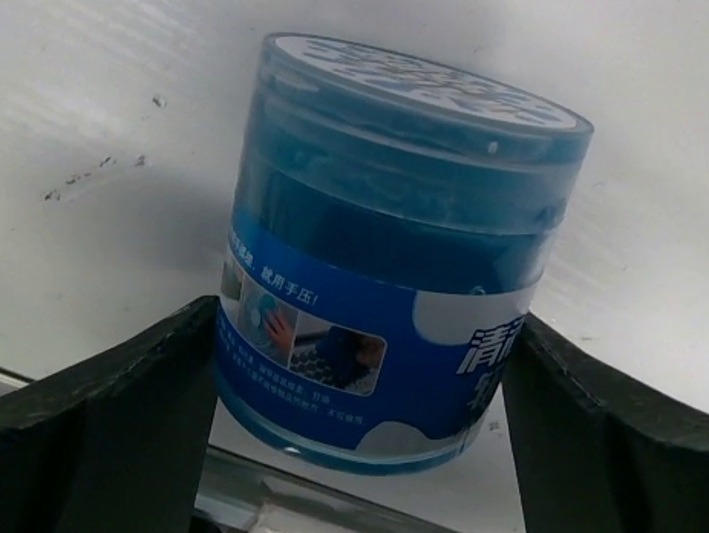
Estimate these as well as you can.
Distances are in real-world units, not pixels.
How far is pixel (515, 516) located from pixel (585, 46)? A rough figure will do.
16 centimeters
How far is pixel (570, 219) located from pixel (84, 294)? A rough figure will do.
13 centimeters
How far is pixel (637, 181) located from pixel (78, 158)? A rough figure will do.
15 centimeters
